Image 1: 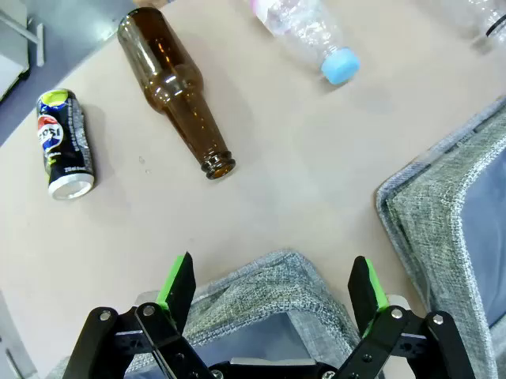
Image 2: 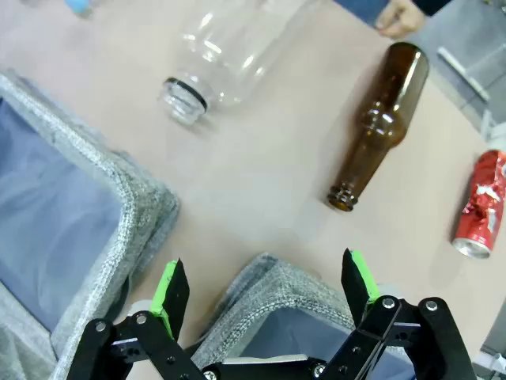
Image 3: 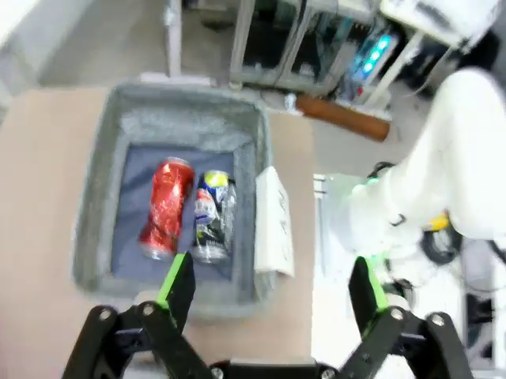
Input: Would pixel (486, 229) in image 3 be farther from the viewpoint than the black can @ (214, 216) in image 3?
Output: no
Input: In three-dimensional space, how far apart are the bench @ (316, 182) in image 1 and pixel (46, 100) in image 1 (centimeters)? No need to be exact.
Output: 29 cm
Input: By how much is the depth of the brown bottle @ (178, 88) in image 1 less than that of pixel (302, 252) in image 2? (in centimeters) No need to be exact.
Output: 4 cm
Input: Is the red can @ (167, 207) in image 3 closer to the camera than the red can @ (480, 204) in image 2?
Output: no
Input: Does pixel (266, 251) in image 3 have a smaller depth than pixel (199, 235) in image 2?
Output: no
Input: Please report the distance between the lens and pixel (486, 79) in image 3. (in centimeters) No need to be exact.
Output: 27 cm
